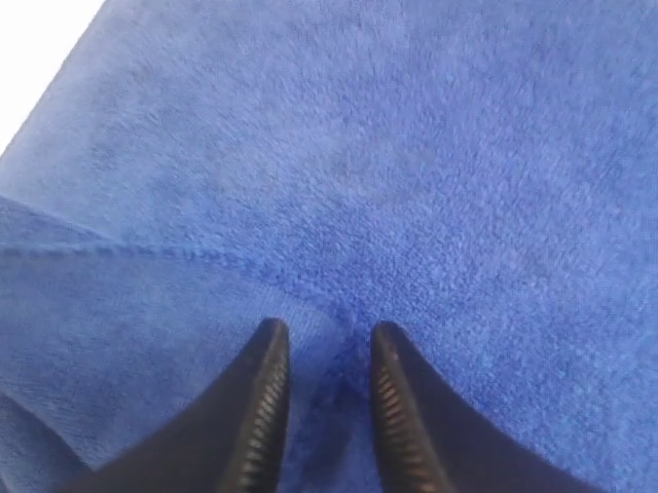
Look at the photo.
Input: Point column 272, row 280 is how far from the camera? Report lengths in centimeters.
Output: I'd estimate 13.5 cm.
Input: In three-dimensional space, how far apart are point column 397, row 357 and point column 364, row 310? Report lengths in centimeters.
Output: approx 3.3 cm
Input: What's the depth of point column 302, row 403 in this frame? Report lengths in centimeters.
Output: Looks like 12.6 cm.
